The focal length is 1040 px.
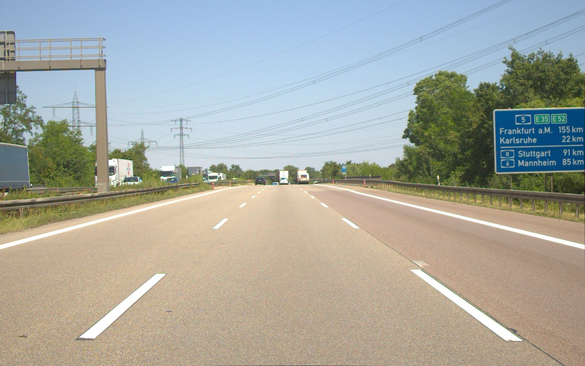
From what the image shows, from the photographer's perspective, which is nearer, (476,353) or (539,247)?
(476,353)

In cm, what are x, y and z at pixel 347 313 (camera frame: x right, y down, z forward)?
(61, 142, 1113)

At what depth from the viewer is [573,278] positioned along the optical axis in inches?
573

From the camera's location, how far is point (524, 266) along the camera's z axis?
54.0 ft

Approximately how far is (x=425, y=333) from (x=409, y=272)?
5.65 meters

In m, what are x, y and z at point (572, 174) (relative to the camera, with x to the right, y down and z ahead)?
(14.02, -0.26, 51.91)

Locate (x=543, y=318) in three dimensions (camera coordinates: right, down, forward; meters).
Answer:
(2.60, 1.42, 10.74)

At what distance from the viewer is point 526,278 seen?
48.0ft

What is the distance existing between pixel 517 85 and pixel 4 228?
42.5 meters

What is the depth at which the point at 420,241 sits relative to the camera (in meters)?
22.1

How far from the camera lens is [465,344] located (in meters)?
9.08

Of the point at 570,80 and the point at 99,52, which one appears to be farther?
the point at 570,80

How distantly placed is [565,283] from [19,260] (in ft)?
29.6

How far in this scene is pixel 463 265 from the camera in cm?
1681

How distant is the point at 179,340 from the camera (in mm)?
9292

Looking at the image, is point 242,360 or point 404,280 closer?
point 242,360

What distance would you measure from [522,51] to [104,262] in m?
51.5

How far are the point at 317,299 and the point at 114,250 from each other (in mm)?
8103

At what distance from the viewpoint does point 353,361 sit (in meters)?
8.43

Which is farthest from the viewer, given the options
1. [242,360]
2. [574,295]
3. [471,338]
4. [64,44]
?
[64,44]

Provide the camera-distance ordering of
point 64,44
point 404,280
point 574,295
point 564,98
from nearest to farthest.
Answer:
1. point 574,295
2. point 404,280
3. point 64,44
4. point 564,98

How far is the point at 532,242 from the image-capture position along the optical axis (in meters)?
21.5

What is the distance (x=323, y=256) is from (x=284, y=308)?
22.0 feet
